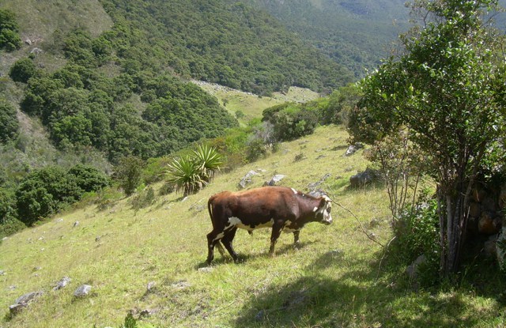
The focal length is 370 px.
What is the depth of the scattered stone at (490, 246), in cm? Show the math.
Endpoints: (490, 235), (489, 256)
Physical size ≈ 31.9 cm
Size in the image = √((490 - 489)² + (256 - 235)²) = 21 px
Distance from the camera = focal length × physical size / size in the image = 370 × 31.9 / 21 = 562.0 cm
